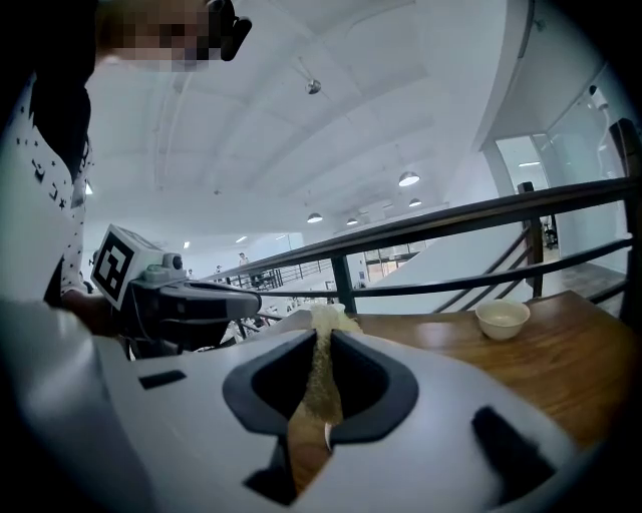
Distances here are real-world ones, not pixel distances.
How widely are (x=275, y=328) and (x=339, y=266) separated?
1.176 ft

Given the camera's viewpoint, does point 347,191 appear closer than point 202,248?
No

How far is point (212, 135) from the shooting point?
205.1 centimetres

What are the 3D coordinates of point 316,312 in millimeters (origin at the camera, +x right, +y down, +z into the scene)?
(-8, 48, 125)

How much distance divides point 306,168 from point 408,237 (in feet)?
14.335

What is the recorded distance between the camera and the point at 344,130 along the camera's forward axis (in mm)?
2790

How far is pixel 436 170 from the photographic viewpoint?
3635 mm

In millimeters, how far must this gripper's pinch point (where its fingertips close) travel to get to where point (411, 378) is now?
74

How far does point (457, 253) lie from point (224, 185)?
17.161 feet

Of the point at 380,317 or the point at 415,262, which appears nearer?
the point at 380,317

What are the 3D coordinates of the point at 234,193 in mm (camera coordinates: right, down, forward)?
(-2692, -1841, 3877)

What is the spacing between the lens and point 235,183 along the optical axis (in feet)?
12.358

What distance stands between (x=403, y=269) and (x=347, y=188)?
4165 millimetres

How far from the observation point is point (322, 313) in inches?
4.88

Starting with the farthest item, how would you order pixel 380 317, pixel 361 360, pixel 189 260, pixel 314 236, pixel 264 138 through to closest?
pixel 314 236, pixel 189 260, pixel 264 138, pixel 380 317, pixel 361 360

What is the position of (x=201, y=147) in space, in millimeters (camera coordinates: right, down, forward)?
(-2586, -2259, 2196)

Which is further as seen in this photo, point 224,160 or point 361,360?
point 224,160

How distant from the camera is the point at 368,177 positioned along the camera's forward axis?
453.5 centimetres

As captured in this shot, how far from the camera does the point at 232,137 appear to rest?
7.578 feet

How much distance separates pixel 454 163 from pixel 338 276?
163.58 inches

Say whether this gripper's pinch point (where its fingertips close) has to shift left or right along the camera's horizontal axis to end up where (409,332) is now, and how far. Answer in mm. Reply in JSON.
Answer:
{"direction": "right", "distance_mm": 219}

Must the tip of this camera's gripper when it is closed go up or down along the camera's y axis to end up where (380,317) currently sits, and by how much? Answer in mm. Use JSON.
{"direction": "down", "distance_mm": 144}

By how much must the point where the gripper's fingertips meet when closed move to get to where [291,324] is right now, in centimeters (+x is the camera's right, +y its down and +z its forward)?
(-12.4, 21.0, 44.0)

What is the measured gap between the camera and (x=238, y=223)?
4.084 m

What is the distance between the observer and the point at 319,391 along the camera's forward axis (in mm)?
90

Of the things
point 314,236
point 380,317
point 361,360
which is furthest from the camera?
point 314,236

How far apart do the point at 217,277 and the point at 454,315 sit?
2.040 meters
